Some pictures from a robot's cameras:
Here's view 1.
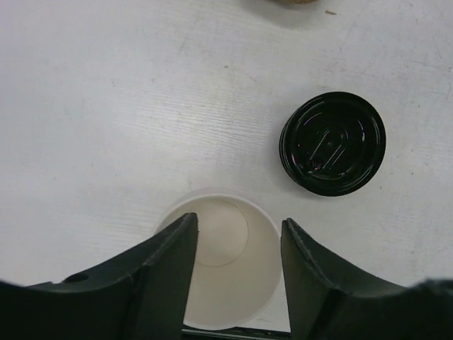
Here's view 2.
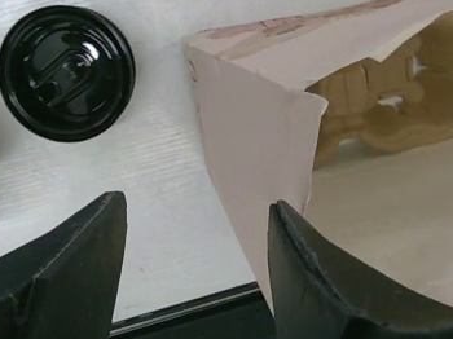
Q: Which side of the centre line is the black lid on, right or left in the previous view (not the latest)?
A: Right.
